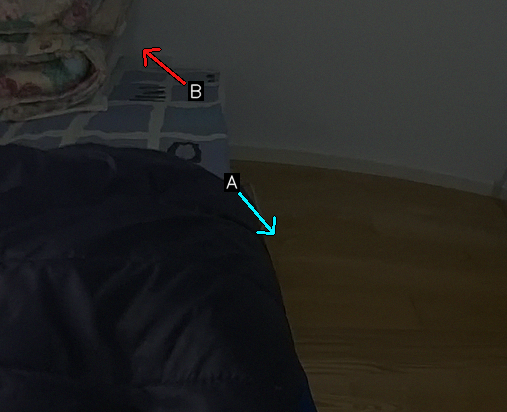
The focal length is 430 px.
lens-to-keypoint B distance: 118 cm
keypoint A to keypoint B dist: 66 cm
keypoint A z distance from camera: 104 cm
